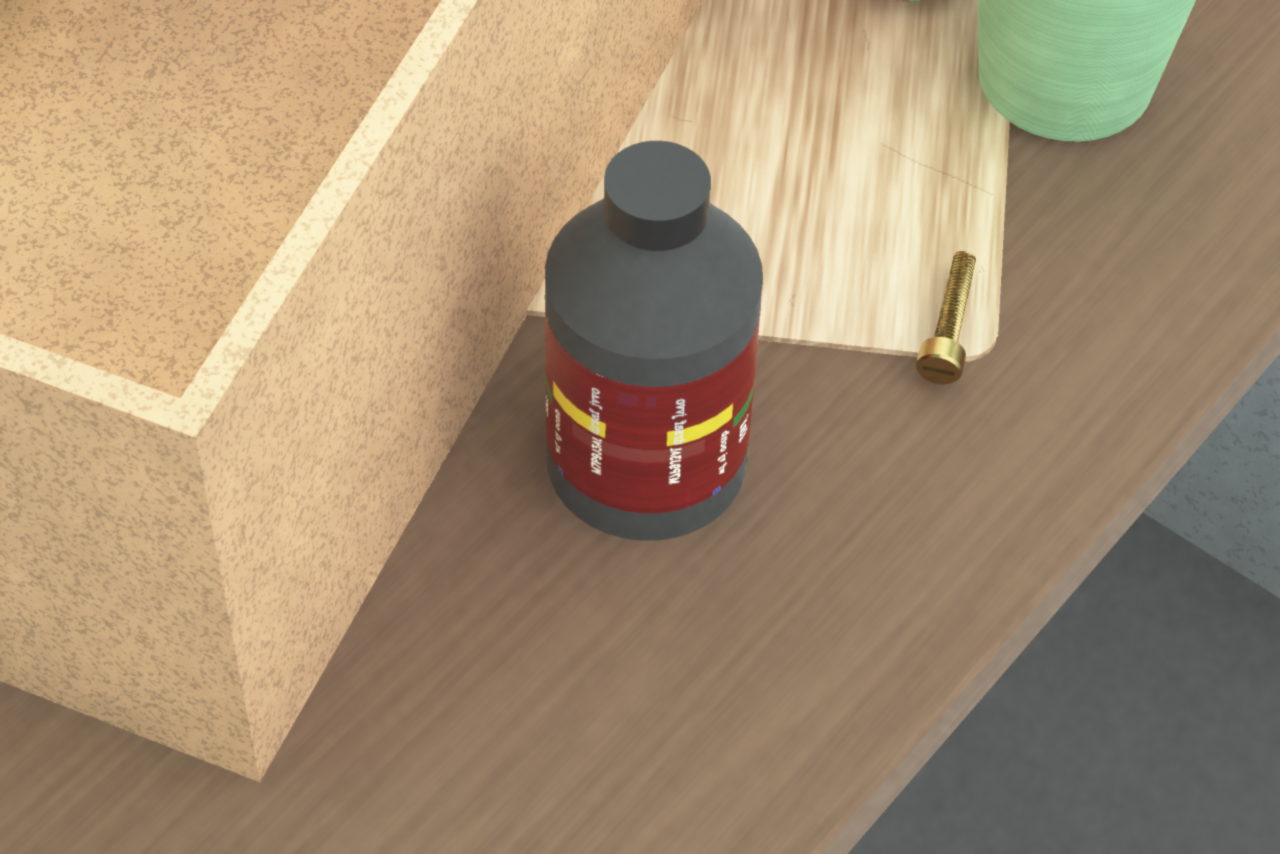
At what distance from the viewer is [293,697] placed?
0.795 metres

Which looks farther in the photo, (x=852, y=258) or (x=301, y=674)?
(x=852, y=258)

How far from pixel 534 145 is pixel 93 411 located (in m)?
0.221

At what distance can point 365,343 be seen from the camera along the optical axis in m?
0.751

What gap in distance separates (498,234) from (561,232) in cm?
4.7

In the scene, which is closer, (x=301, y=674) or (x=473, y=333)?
(x=301, y=674)

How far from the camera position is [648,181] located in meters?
0.757

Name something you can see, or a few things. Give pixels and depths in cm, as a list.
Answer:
- bolt [944,345]: 87.1 cm

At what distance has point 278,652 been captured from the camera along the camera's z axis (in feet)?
2.521

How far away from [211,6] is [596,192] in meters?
0.164

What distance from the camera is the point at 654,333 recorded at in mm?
769

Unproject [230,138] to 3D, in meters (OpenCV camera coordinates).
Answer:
(-0.142, -0.100, 0.938)

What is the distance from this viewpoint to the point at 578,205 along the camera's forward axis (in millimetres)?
913

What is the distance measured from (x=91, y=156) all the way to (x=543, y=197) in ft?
0.558

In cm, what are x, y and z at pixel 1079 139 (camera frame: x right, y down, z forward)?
(15.3, -10.0, 94.5)

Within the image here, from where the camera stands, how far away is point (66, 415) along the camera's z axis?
67.2cm

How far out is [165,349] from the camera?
2.894ft

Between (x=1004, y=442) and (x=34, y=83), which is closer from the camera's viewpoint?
(x=1004, y=442)
